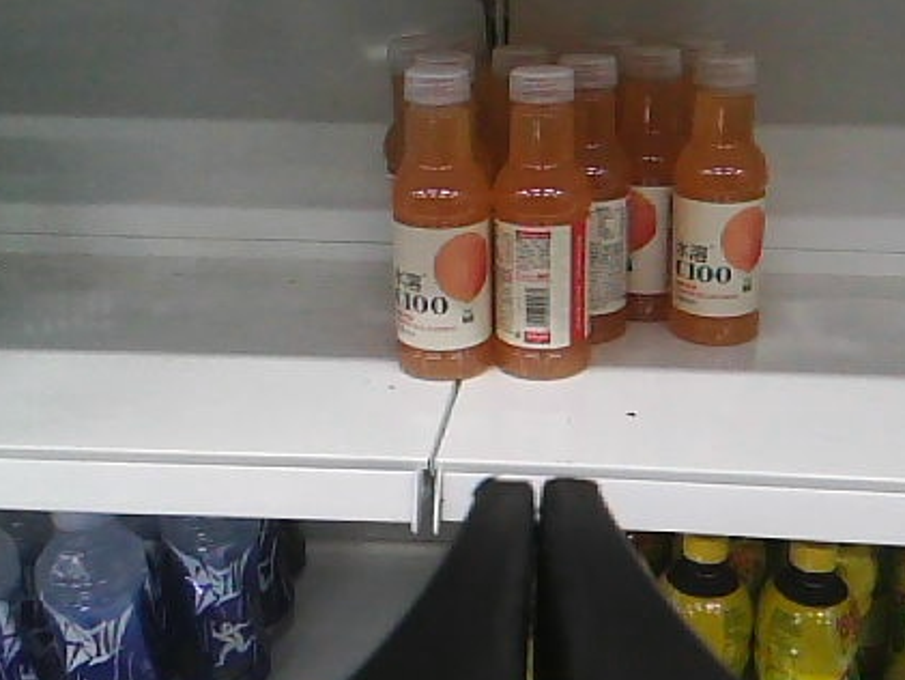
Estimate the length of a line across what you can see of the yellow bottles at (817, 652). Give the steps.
True size ≈ 6.2 cm
Edge pixels: (755, 652), (854, 652)
Size in pixels = 854 - 755 = 99 px
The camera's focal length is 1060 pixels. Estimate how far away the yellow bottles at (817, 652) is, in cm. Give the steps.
Distance = focal length * true size / size in pixels = 1060 * 6.2 / 99 = 66.4 cm
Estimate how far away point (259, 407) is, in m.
0.656
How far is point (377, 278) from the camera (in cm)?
86.9
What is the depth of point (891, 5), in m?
0.816
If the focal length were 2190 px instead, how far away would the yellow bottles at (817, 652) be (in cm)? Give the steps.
Distance = focal length * true size / size in pixels = 2190 * 6.2 / 99 = 137.2 cm
